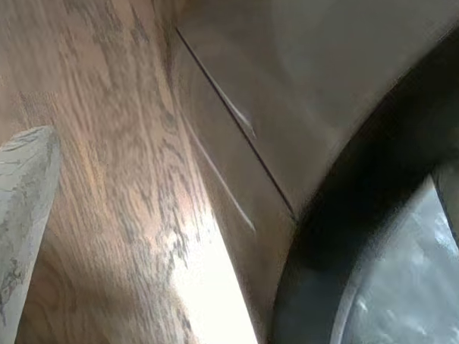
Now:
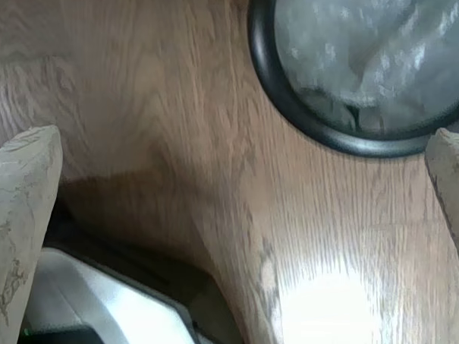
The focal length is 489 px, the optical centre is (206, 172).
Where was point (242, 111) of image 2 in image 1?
[164, 190]
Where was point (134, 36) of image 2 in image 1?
out of view
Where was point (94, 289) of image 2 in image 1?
out of view
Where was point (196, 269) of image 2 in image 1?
out of view
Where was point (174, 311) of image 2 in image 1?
out of view
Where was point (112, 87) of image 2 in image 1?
out of view
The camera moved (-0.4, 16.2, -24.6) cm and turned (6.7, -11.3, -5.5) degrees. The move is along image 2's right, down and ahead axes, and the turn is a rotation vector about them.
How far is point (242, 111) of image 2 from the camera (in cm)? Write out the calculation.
In image 1: (164, 190)
Lens distortion: small
With the camera's turn undone = (164, 190) rotated by (-6.7, 11.3, 5.5) degrees = (256, 248)
Disparity in y = 248 − 111 = 137 px
Pixels from centre = 248 − 172 = 76 px
Depth = (focal length × move down − pixels from centre × move ahead) ÷ disparity = (489 × 16.2 − 76 × (-24.6)) ÷ 137 = (7921.8 − (-1869.6)) ÷ 137 = 9791.4 ÷ 137 = 71.5 cm
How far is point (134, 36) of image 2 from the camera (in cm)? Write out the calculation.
In image 1: out of view, so can't triangulate
Depth ≈ 69.9 cm
